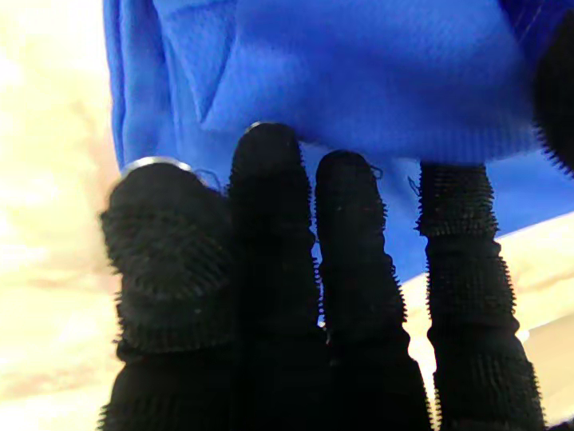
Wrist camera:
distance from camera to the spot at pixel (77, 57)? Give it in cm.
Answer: 13.0 cm
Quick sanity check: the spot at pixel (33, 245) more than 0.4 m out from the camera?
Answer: no
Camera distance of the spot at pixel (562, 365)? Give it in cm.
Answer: 46.4 cm
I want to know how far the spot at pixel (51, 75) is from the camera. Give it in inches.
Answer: 5.2 in
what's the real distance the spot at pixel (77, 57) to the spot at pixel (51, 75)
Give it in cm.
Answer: 0.9 cm
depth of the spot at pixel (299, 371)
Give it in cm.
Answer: 8.6 cm
